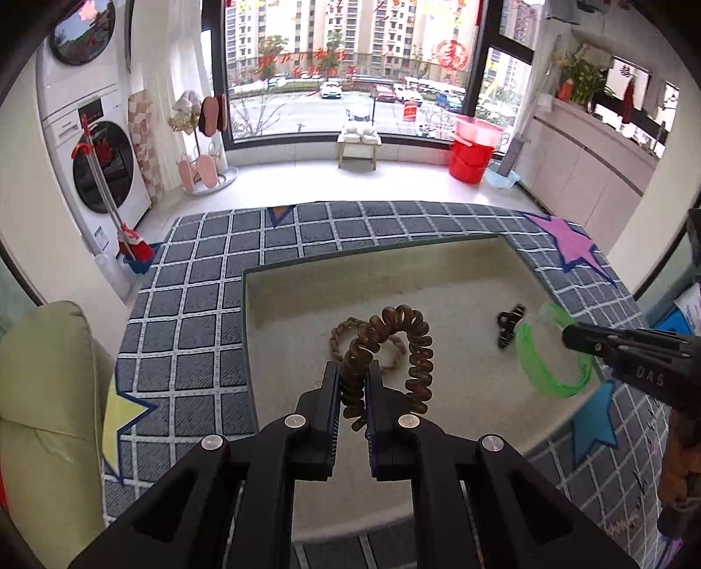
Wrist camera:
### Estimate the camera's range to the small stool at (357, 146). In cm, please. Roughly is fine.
157

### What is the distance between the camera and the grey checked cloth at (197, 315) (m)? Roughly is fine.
0.23

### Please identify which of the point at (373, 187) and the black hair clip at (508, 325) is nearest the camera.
black hair clip at (508, 325)

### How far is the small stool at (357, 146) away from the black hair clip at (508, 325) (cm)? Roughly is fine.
169

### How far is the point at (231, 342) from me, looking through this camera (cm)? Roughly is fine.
21

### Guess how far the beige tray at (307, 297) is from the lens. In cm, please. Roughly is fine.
24

